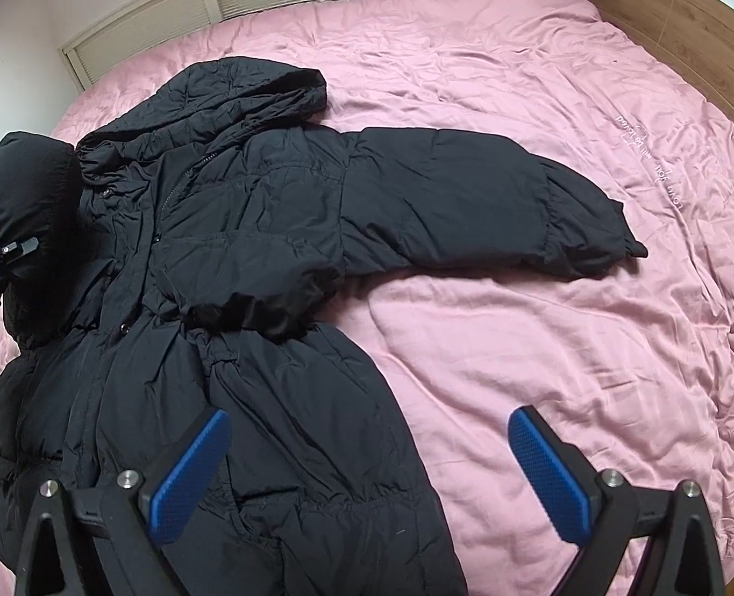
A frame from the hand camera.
How far away does the surface at (x=584, y=447) sit from the point where this was shot?
23 cm
In this image, which is closer: the surface at (x=409, y=495) or the surface at (x=570, y=90)?
The surface at (x=409, y=495)
Which one is farther, camera-wise: the surface at (x=413, y=178) or the surface at (x=359, y=554)?
The surface at (x=413, y=178)
What is the Euclidean distance between the surface at (x=413, y=178) and the surface at (x=359, y=554)?
34 cm
What's the range from the camera to the surface at (x=205, y=217)?
33 cm
Estimate the camera's range to the surface at (x=311, y=162).
33 cm
I'd like to know the distance between the surface at (x=205, y=217) and the surface at (x=311, y=162).
13 cm
how far between the surface at (x=584, y=447) and the surface at (x=409, y=495)
18 cm
